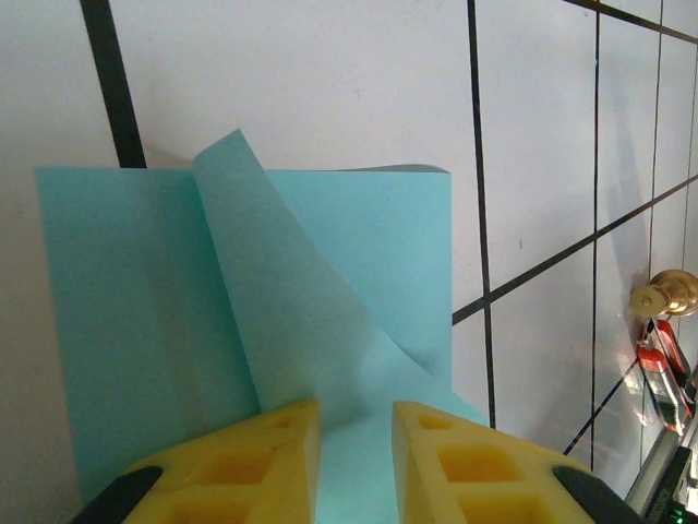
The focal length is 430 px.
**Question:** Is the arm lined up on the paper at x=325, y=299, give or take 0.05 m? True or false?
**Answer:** True.

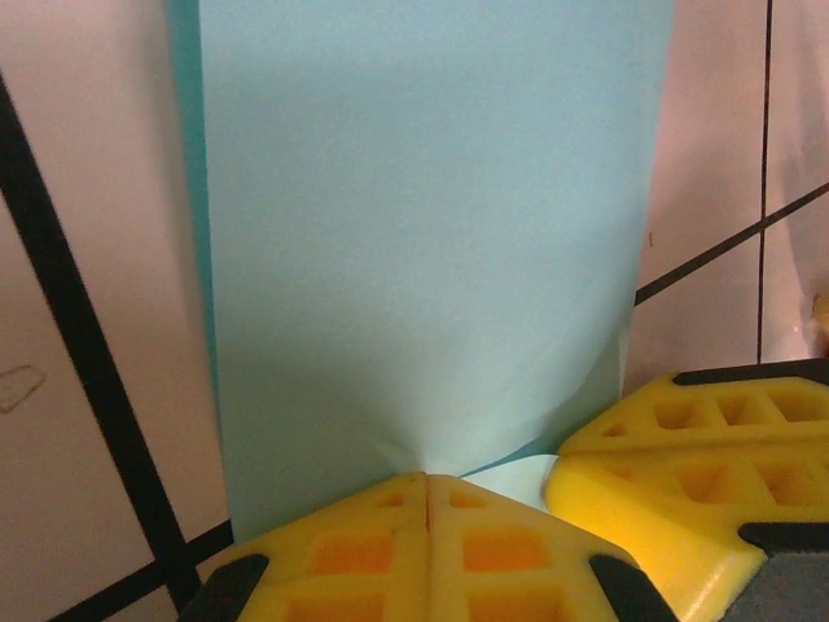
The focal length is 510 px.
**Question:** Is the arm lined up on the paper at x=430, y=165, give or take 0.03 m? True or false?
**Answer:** False.

